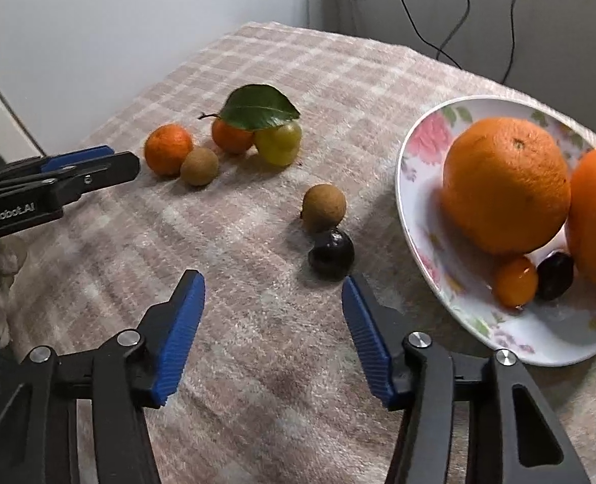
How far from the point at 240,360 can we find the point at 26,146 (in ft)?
1.090

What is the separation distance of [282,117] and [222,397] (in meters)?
0.170

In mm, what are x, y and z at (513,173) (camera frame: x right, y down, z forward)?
(94, -26, 109)

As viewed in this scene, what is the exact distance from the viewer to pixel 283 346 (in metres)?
0.147

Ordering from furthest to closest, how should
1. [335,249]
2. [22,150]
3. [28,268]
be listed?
1. [22,150]
2. [28,268]
3. [335,249]

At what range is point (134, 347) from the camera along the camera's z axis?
69mm

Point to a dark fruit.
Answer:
(554, 268)

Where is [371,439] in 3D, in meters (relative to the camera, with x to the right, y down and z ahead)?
(0.034, 0.090, 0.118)

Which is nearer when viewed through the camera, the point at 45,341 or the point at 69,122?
the point at 45,341

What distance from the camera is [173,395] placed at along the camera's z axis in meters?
0.138

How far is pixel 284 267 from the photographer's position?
0.170m

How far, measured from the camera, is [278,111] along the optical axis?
0.191 meters

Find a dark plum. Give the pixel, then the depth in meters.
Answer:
(331, 254), 0.155 meters

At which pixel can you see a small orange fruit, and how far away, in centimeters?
(514, 280), 12.1 centimeters

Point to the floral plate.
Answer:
(420,143)

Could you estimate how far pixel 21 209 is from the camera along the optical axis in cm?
9.8

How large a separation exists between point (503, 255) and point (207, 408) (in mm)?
163

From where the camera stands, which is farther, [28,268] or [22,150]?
[22,150]

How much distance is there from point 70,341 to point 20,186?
108 millimetres

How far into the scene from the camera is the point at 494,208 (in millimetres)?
117

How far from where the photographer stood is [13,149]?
8.91 inches
